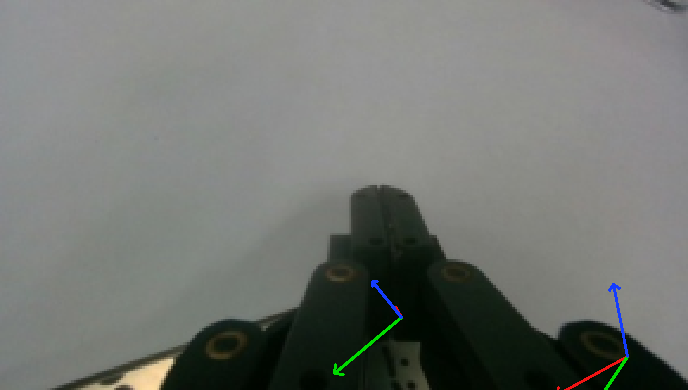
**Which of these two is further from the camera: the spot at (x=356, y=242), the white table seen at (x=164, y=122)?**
The white table seen at (x=164, y=122)

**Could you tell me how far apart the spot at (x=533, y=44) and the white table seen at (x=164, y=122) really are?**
152 mm

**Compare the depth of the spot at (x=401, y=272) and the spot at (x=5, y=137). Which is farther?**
The spot at (x=5, y=137)

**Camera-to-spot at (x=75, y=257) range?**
102 mm

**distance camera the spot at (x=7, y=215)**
105 mm

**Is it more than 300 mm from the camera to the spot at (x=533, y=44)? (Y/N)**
N

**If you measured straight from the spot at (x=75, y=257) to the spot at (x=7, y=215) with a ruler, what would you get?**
25 mm

